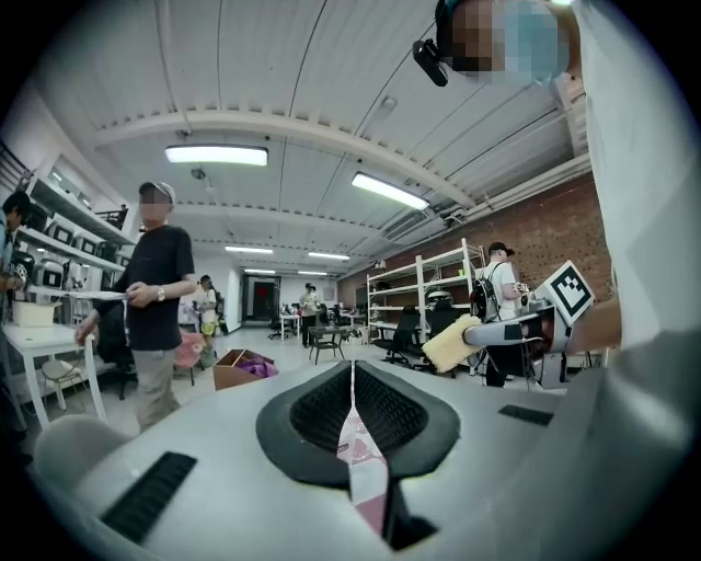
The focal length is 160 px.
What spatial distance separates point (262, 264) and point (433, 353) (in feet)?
20.667

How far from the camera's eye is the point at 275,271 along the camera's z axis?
5.575 m

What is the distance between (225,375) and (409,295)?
4.163 m

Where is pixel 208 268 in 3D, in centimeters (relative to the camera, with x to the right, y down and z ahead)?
(-458.8, -35.5, 432.2)

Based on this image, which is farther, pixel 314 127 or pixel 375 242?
pixel 375 242

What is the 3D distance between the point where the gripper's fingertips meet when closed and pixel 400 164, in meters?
2.299

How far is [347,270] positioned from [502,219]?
185.51 inches

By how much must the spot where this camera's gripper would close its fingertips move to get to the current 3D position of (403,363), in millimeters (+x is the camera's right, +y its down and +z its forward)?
(883, 1386, 2503)

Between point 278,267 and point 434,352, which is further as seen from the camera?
point 278,267

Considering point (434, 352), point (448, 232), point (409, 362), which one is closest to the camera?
point (434, 352)

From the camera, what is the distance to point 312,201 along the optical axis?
110.81 inches

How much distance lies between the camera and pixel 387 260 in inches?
203.29

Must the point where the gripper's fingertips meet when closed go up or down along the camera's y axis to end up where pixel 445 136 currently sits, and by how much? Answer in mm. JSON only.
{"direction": "up", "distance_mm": 1763}

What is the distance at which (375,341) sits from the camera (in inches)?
108.61

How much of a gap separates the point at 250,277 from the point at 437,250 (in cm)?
621.2

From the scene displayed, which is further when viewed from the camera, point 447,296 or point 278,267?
point 278,267

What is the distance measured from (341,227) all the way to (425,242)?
79.88 inches

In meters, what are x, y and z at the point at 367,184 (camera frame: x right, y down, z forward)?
(0.192, -1.187, 1.882)

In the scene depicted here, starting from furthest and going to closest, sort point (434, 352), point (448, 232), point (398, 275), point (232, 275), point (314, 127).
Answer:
point (232, 275) → point (398, 275) → point (448, 232) → point (314, 127) → point (434, 352)

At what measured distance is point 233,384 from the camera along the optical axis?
1.113ft

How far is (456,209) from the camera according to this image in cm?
254.4

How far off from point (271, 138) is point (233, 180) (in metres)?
1.050

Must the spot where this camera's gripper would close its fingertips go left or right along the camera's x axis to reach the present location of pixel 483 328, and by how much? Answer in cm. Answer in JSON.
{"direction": "right", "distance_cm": 16.6}

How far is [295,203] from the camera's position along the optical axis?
9.264 feet

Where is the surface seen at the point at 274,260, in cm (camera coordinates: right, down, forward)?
(-279.9, -71.7, 562.1)

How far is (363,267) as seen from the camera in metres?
5.639

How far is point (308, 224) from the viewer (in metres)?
3.316
